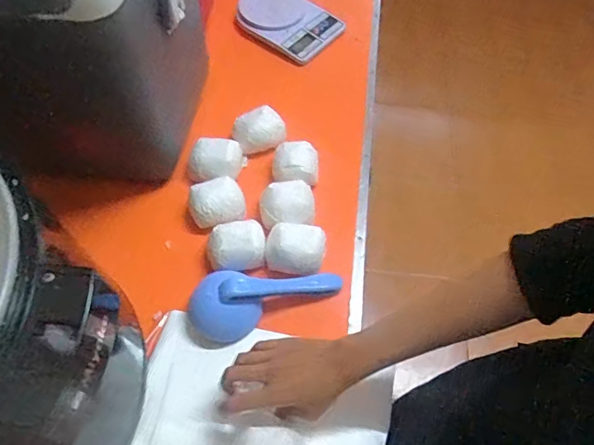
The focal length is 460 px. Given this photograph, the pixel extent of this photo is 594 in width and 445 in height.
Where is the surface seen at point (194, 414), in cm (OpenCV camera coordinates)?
(-12.7, 24.0, 60.2)

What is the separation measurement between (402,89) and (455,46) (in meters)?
0.368

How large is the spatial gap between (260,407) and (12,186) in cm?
34.6

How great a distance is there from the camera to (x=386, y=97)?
7.103ft

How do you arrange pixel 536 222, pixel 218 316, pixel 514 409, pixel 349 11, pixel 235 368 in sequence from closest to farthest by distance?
1. pixel 514 409
2. pixel 235 368
3. pixel 218 316
4. pixel 349 11
5. pixel 536 222

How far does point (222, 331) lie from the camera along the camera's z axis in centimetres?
62.7

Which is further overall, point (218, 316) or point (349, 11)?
point (349, 11)

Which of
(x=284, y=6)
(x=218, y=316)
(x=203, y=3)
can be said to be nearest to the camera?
(x=218, y=316)

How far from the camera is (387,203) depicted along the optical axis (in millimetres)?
1816

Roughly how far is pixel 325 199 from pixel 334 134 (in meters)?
0.187

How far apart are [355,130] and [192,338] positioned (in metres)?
0.746

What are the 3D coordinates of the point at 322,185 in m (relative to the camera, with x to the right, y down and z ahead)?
(0.073, -0.105, 1.293)

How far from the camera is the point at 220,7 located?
1.235 m

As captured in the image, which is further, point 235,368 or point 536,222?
point 536,222

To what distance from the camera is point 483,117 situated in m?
1.942

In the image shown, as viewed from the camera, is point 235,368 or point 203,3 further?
point 203,3

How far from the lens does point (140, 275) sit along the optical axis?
689 millimetres

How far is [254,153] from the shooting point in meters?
0.804

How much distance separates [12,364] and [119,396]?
0.840 feet

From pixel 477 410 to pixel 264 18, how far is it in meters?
0.830

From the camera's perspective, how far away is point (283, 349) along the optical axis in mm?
540

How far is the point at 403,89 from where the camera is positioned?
2.086 m

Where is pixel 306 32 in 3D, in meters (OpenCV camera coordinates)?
(0.021, -0.398, 0.949)
